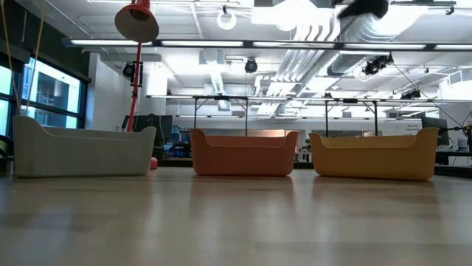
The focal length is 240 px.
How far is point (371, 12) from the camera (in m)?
0.51
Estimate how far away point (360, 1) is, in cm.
50.9
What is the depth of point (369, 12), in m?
0.51
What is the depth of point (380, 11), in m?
0.52
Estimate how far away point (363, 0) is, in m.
0.51
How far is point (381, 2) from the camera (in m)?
0.51
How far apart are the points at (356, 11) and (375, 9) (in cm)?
3.6
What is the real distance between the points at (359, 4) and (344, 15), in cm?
3.4
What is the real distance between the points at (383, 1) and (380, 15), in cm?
2.7
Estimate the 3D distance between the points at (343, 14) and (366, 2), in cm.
4.8
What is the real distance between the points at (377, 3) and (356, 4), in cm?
5.9
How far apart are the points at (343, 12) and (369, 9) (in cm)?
5.1
